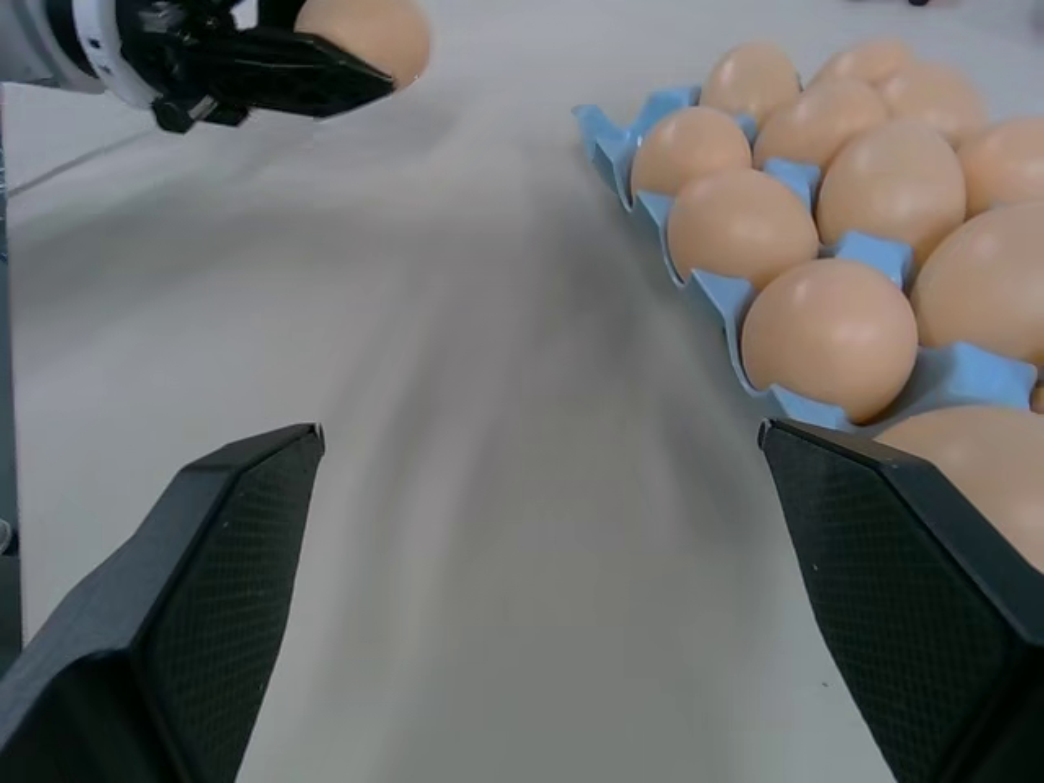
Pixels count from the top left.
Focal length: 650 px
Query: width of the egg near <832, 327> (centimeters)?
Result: 4.1 centimeters
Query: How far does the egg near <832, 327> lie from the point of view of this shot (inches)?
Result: 6.0 inches
